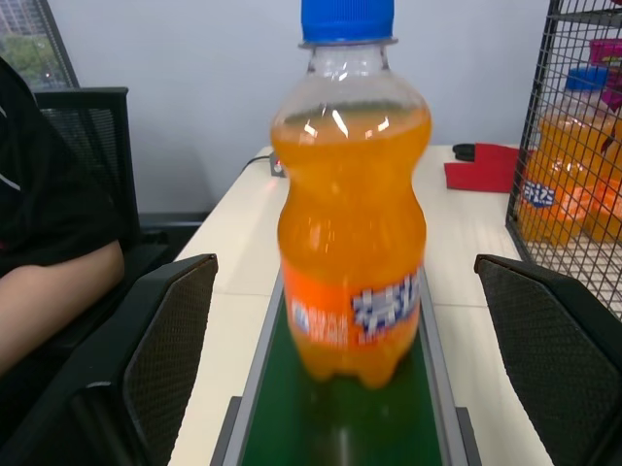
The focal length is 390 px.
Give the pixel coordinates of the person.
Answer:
(49, 243)

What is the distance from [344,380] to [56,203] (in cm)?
42.4

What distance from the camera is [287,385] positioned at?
17.7 centimetres

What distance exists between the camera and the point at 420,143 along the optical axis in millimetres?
134

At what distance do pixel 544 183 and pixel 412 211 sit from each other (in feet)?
0.839

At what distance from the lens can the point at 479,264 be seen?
0.102 metres

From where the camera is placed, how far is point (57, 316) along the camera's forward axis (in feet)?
1.398

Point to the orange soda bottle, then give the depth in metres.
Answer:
[350,222], 0.138 metres

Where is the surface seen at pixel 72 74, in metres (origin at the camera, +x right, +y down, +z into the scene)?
(-0.542, -0.364, 0.866)

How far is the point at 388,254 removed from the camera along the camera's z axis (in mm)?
142

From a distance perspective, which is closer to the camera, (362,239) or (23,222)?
(362,239)

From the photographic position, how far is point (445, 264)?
360 millimetres

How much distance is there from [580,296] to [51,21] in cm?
107.4

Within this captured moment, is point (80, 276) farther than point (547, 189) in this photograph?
Yes

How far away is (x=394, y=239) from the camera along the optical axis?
0.468 ft

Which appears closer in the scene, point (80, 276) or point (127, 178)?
point (80, 276)

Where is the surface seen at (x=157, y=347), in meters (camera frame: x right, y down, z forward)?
(-0.026, 0.019, 0.065)

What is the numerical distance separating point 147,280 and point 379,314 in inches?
3.92

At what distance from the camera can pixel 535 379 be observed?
7.7cm

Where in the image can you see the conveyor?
(335,426)
